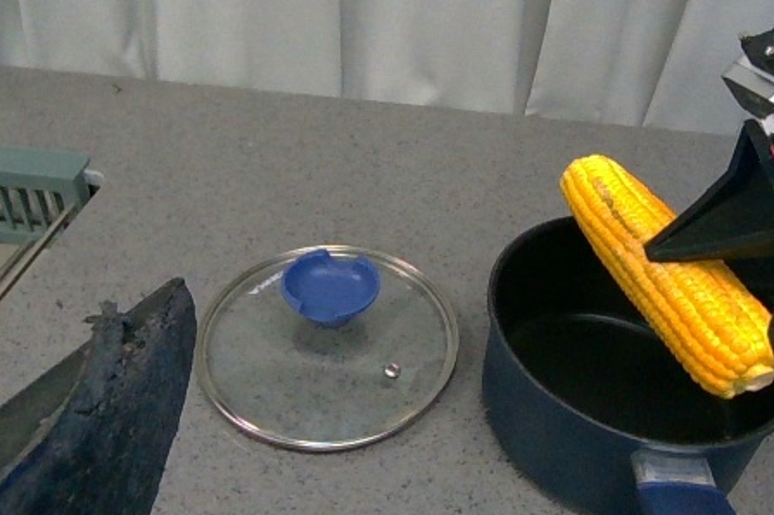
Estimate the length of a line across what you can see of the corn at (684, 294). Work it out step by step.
Actual span ≈ 13.9 cm
Edges: (568, 166), (766, 384)
Apparent span = sqrt((766 - 568)^2 + (384 - 166)^2) = 294 px
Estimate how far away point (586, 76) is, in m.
0.71
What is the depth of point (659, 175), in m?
0.66
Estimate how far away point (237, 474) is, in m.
0.37
